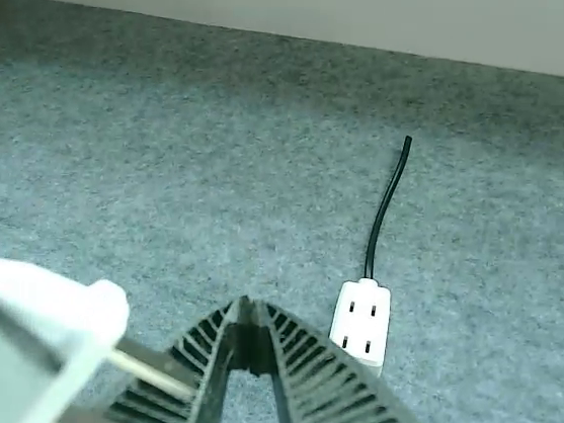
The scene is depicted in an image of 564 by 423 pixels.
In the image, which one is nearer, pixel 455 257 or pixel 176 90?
pixel 455 257

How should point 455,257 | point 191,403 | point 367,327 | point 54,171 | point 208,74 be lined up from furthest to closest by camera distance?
point 208,74, point 54,171, point 455,257, point 367,327, point 191,403

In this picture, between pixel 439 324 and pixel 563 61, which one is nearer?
pixel 439 324

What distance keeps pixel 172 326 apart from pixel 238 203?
96 mm

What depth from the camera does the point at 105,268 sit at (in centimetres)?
29.3

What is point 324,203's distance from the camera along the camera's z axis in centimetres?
31.3

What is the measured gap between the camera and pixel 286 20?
0.446m

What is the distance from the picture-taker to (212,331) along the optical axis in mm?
111

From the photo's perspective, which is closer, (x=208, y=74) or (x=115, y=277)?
(x=115, y=277)

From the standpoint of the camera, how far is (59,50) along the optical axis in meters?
0.465

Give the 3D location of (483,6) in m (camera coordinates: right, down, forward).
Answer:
(0.163, -0.166, 0.374)

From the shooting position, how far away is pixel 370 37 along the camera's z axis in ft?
1.403

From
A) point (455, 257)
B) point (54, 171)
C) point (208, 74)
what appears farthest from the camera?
point (208, 74)

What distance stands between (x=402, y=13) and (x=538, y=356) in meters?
0.299

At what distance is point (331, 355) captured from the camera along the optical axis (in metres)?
0.098

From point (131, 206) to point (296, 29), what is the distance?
0.245 metres

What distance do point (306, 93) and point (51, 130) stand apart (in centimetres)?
21.6

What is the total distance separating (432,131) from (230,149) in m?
0.156

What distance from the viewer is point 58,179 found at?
348 millimetres

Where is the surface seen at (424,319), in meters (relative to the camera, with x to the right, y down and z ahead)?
(0.080, 0.061, 0.256)

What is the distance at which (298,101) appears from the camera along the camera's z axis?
384 mm

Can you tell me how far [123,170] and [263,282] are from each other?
0.492 ft

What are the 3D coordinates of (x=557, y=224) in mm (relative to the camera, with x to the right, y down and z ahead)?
(173, 8, 287)
